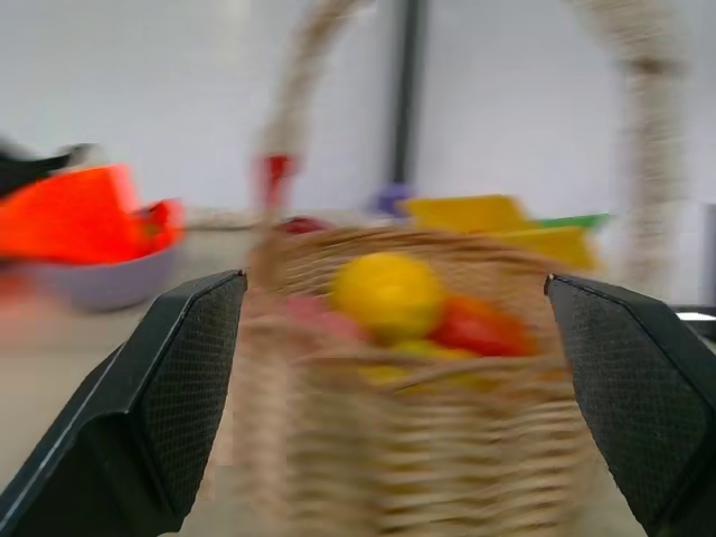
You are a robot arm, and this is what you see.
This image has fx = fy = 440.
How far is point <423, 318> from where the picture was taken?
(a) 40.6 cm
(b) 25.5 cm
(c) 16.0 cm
b
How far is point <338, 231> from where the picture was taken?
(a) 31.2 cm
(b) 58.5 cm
a
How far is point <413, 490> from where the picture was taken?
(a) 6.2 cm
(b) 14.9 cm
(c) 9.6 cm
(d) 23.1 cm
b
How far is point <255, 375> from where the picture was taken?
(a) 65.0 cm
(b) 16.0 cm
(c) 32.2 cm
b
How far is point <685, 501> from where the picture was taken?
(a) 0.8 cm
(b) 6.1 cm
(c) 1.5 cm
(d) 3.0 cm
b
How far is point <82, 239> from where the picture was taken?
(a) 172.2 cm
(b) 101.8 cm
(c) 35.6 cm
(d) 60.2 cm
c
